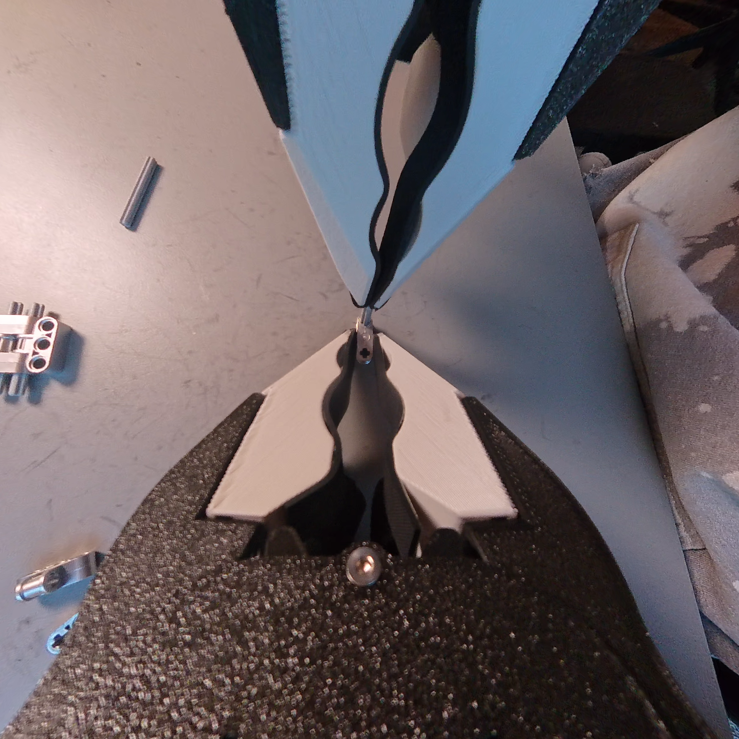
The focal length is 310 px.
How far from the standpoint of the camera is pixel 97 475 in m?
0.126

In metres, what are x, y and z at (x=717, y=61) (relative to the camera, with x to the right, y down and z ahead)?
(1.344, -1.190, 1.198)

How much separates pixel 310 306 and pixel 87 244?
0.352 feet

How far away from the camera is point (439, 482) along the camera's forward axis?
0.071 meters

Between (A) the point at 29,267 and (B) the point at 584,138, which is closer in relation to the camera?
(A) the point at 29,267

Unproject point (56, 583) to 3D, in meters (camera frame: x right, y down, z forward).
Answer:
(-0.110, 0.075, 0.109)

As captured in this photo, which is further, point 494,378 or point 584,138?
point 584,138

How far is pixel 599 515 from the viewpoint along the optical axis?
0.152m

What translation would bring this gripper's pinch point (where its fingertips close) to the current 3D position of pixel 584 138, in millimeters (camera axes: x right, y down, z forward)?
(186, -186, 116)

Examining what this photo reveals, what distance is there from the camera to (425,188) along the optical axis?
0.083m

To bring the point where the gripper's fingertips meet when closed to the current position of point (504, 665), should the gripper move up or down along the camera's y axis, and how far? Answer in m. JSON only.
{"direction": "down", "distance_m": 0.054}

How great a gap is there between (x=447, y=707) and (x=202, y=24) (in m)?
0.305

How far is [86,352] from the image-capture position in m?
0.136

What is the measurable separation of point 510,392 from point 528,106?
0.395 feet

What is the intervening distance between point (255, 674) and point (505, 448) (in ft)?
0.217

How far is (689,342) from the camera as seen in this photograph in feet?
0.458

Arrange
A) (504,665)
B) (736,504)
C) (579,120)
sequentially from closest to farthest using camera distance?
(504,665) < (736,504) < (579,120)

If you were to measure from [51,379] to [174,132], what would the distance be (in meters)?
0.138

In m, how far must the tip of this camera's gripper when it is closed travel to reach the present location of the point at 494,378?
0.068

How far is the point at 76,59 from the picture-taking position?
0.166 m

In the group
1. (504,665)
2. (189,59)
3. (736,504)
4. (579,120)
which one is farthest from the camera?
(579,120)

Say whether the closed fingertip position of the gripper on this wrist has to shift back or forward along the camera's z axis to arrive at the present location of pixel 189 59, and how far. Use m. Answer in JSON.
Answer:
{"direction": "forward", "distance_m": 0.024}

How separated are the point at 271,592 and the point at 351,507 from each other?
0.093 m

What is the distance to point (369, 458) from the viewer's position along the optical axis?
14.3 cm

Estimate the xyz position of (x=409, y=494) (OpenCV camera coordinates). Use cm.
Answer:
(0.9, 2.8, 6.9)

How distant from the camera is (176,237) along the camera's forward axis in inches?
6.03

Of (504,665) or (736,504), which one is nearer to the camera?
(504,665)
